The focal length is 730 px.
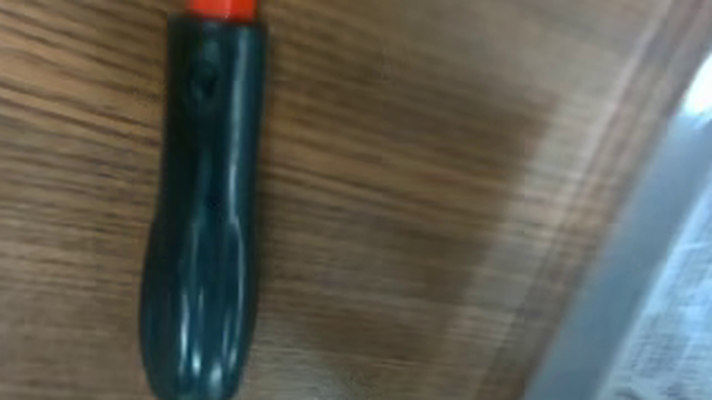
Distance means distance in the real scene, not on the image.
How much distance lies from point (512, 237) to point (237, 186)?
0.259 feet

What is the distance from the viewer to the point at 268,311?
15.9 centimetres

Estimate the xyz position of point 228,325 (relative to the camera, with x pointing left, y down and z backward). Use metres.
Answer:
(0.024, 0.024, -0.135)

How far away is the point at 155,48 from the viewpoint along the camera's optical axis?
13.1 cm

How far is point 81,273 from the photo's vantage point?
13.9cm

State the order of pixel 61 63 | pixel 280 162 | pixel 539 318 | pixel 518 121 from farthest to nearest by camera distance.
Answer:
pixel 539 318, pixel 518 121, pixel 280 162, pixel 61 63

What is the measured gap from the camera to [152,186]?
13.9cm

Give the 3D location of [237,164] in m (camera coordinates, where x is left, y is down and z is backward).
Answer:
(0.021, -0.006, -0.127)

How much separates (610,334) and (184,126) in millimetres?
115

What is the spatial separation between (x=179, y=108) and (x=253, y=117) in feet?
0.04

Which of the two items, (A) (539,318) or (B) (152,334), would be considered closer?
(B) (152,334)

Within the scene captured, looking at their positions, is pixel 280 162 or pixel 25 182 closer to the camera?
pixel 25 182

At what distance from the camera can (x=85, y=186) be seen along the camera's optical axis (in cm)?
13.4

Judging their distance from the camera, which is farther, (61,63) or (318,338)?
(318,338)

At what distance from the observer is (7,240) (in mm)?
130

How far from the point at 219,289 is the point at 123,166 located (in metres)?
0.03

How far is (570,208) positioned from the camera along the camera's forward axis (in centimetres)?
18.6

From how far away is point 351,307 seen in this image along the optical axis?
0.17 m

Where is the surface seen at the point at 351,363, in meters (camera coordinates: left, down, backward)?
(0.002, 0.039, -0.174)

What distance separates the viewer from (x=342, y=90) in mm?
150

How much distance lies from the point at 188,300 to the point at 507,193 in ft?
0.27

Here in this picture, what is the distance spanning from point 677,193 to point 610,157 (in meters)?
0.02

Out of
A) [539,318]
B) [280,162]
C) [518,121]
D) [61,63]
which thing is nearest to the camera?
[61,63]
